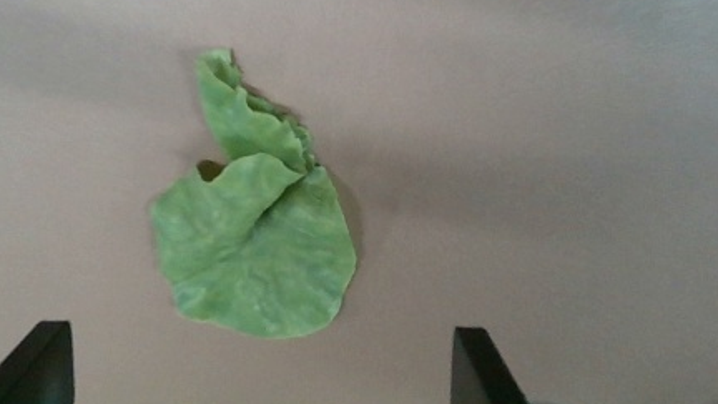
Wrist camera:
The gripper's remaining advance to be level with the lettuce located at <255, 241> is 6 in.
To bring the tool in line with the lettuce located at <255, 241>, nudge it left.
